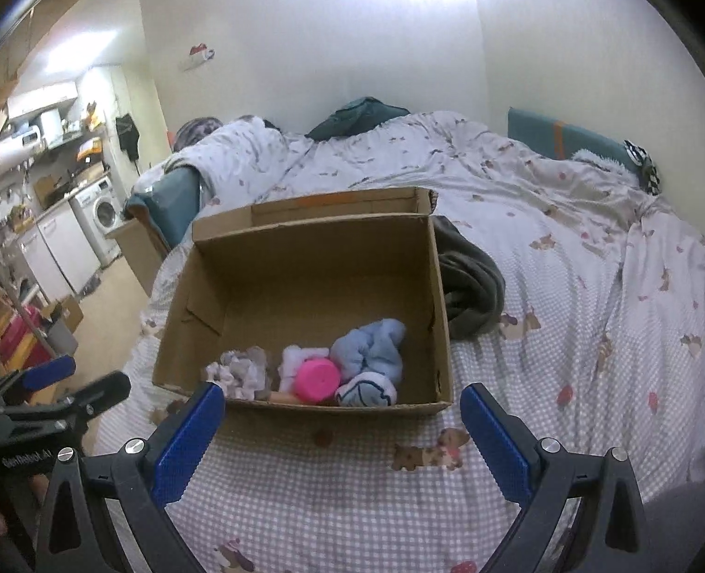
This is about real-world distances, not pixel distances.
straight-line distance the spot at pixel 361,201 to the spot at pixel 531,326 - 0.319 metres
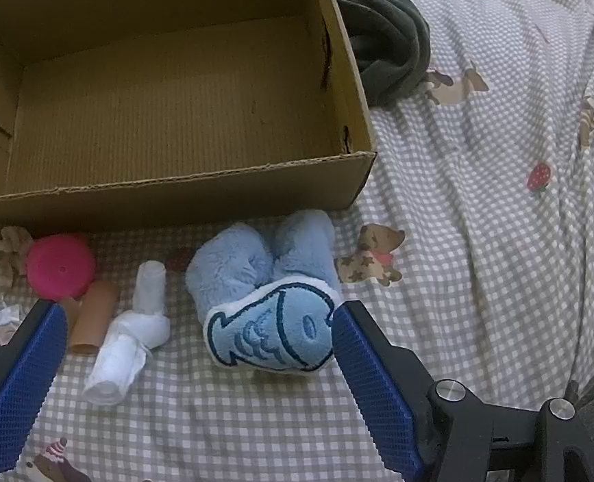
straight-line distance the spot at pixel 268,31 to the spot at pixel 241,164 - 0.124 metres
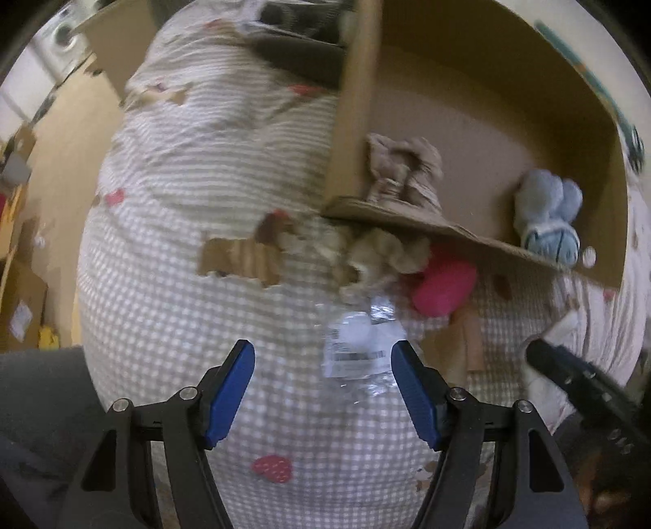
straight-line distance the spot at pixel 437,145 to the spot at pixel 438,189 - 0.038 metres
